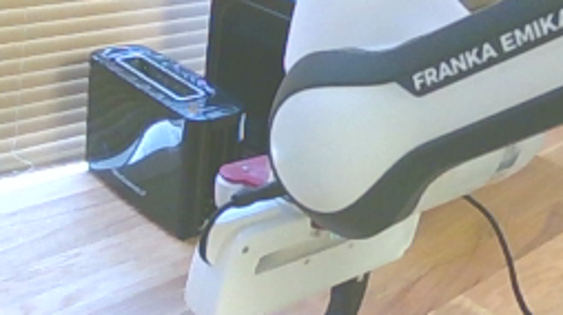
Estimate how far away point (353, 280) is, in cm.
68.6
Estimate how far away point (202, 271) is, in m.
0.575
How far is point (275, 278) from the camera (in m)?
0.601
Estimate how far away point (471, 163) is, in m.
0.477
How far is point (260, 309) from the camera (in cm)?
60.3
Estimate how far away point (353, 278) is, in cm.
68.5
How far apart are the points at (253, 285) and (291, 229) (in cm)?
4.4
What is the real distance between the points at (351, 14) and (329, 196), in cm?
13.7
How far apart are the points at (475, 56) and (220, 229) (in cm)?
23.4
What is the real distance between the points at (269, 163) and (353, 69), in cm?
18.2
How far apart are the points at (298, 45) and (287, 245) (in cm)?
13.6
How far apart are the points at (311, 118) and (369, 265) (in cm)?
26.0
